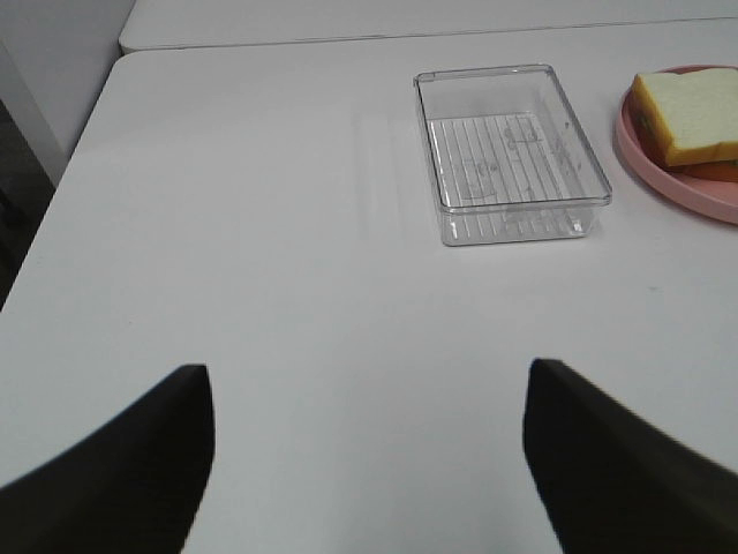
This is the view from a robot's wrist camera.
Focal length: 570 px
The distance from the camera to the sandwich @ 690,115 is 50.0 cm.
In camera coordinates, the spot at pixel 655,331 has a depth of 41.4 cm.
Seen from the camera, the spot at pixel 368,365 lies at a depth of 40.2 cm.
